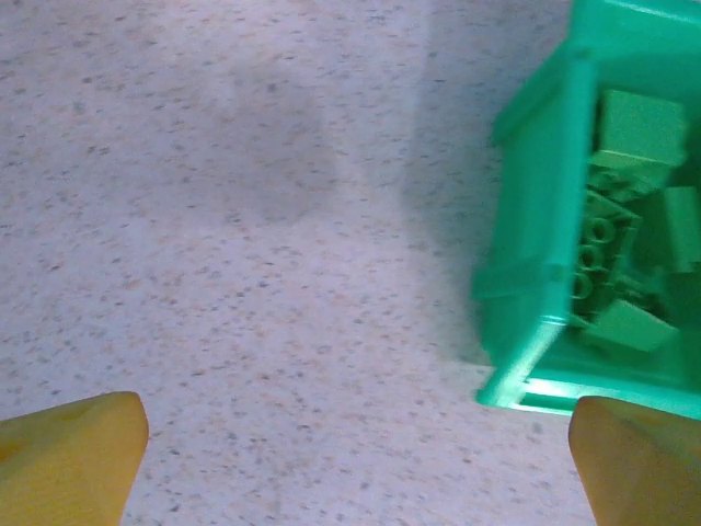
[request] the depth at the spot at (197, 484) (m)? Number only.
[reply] 0.205
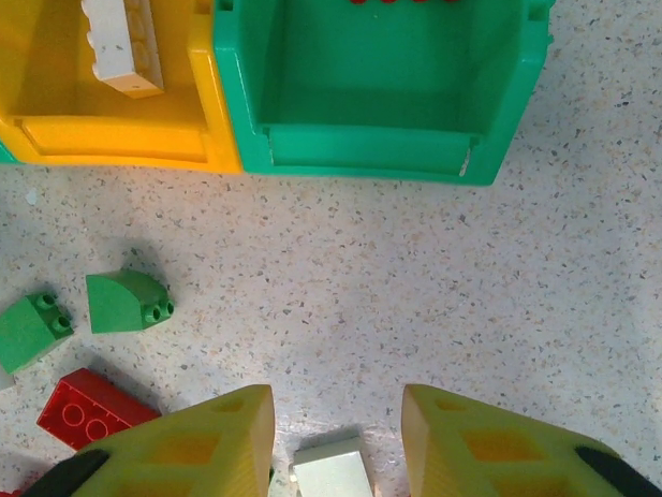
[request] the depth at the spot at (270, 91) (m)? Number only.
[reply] 0.206
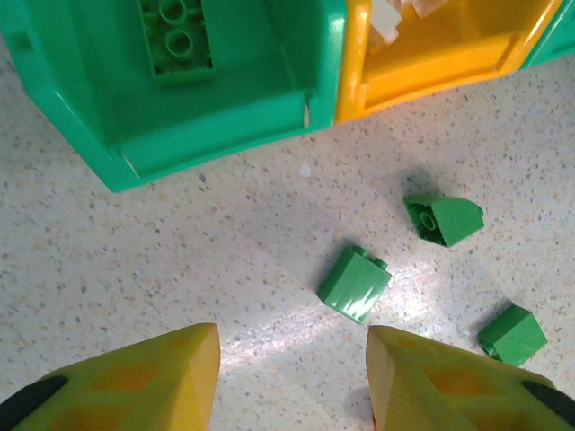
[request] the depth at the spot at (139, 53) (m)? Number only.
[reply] 0.189
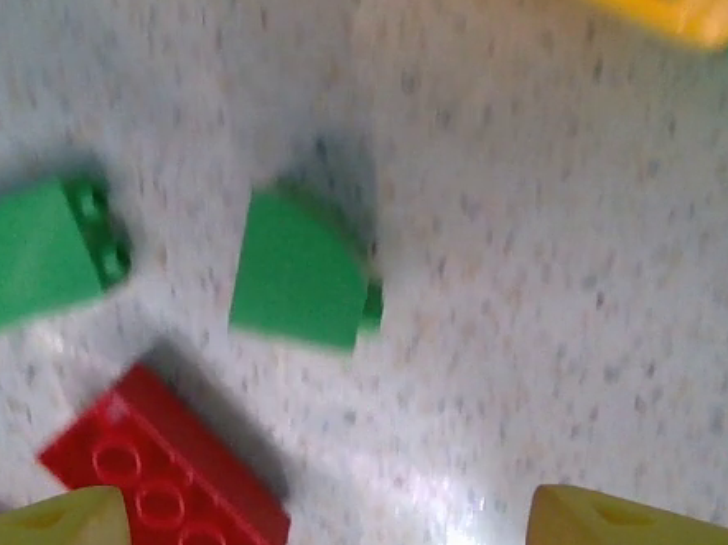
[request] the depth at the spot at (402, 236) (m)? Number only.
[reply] 0.169
